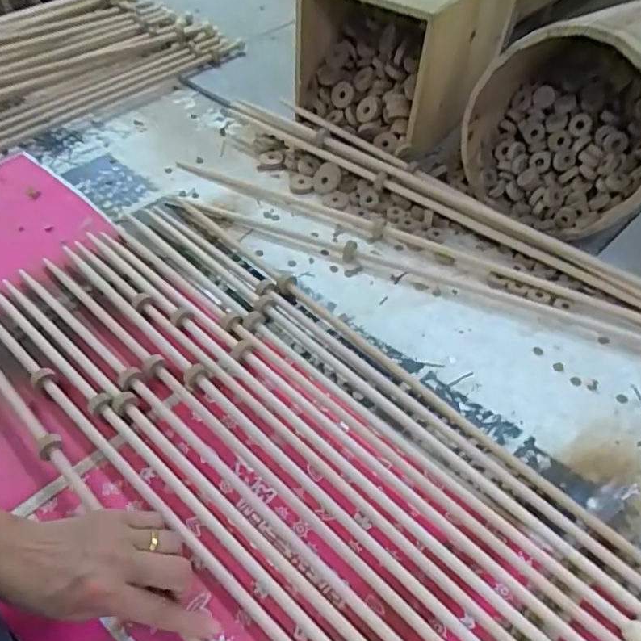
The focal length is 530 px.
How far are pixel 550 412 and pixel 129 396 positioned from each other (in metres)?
0.420

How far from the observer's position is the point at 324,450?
1.613 feet

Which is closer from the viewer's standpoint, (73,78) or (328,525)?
(328,525)

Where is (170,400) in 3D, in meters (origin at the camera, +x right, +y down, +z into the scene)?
(-0.155, 0.085, 0.529)

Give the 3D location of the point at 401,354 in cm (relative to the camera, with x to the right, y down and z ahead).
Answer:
(8.7, 4.1, 57.7)

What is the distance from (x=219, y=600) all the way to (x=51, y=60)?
3.110ft

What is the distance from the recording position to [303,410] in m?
0.523

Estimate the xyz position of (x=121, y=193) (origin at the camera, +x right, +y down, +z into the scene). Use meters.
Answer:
(-0.282, -0.173, 0.765)

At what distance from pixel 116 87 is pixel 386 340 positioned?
697 mm

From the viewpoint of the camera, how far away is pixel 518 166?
71.8 cm

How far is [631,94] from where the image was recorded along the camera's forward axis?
0.683 m

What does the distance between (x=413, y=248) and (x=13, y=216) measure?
534 mm

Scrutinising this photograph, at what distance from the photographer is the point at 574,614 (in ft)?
1.287

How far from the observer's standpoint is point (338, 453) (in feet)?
1.610

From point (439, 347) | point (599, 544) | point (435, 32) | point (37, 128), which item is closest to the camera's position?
point (599, 544)

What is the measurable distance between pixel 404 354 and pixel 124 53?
0.757 metres

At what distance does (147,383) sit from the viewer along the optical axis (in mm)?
528

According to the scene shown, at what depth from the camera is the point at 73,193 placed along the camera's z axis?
76.0 cm

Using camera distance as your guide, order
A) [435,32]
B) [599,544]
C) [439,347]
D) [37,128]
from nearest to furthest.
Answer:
1. [599,544]
2. [439,347]
3. [435,32]
4. [37,128]

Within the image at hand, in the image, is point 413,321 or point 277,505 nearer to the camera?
point 277,505

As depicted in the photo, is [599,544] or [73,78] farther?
[73,78]

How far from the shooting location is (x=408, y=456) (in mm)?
490

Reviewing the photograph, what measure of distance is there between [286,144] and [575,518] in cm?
62.5
